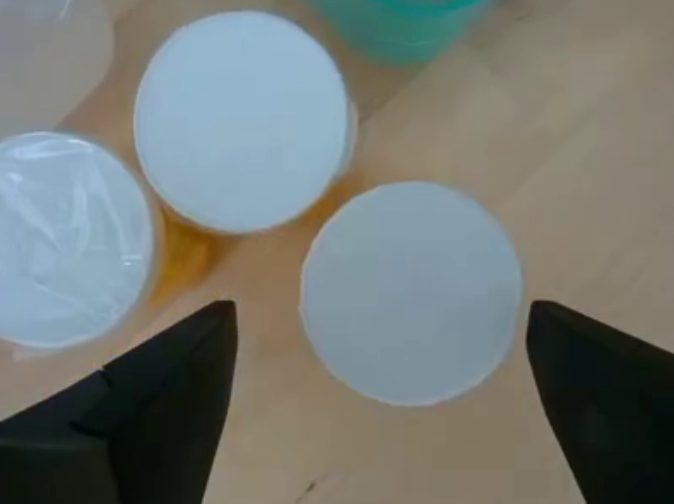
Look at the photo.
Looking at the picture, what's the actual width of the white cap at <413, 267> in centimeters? 4.4
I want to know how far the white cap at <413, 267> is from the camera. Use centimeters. 11.2
